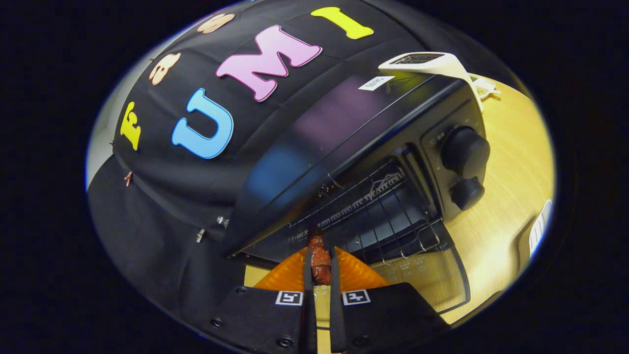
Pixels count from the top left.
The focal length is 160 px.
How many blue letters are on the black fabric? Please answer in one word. One
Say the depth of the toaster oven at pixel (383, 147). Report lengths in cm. I'd estimate 7.4 centimeters.
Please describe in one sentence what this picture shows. A gripper holds a reddish-brown, sausage-like item in front of a black toaster oven on a wooden surface, beside black fabric decorated with colourful letters.
